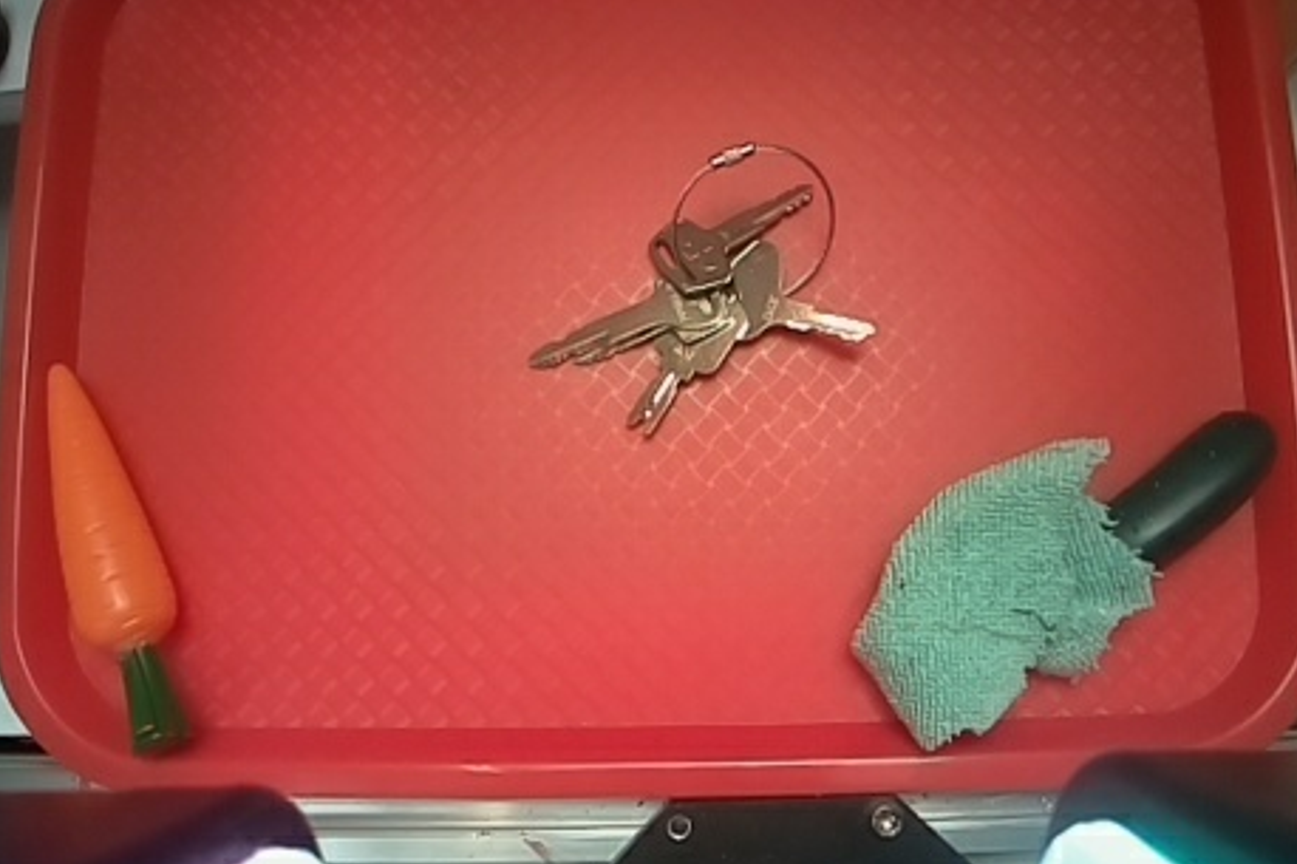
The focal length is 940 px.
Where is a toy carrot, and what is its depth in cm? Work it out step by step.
Position in the image: (106, 550)
Edges: (78, 379), (152, 751)
Size in the image = sqrt((152 - 78)^2 + (751 - 379)^2) = 379 px
True size ≈ 12.3 cm
Depth = focal length * true size / size in the image = 940 * 12.3 / 379 = 30.5 cm
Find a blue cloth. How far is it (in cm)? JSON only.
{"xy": [998, 596], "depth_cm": 27.8}
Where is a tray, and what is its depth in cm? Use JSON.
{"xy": [641, 752], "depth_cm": 28.0}
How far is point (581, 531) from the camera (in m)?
0.295
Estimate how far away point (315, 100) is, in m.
0.310
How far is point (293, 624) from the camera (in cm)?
29.4
